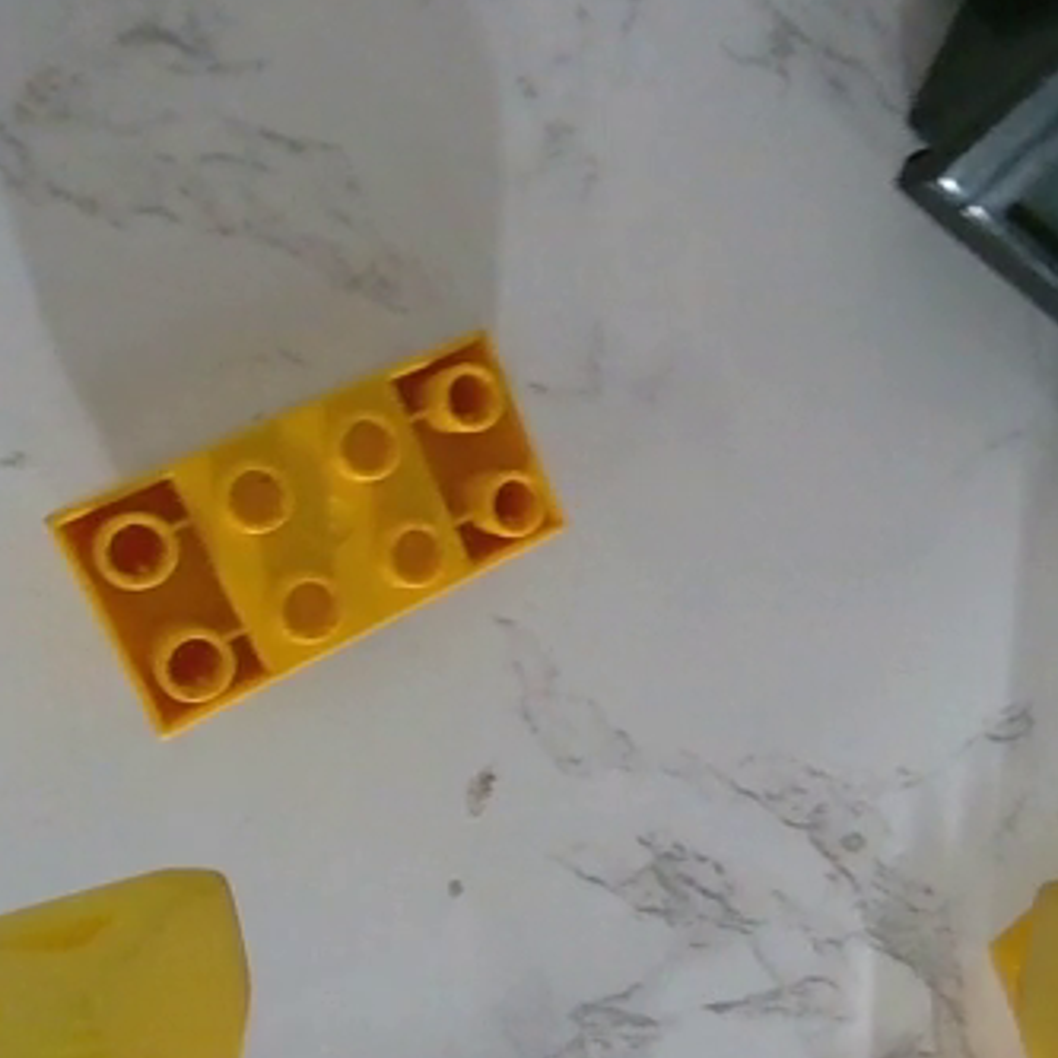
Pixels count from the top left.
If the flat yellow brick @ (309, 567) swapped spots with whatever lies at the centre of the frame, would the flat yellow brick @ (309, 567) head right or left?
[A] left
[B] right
B
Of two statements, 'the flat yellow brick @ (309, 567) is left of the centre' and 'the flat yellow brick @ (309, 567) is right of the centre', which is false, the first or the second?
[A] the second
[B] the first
A
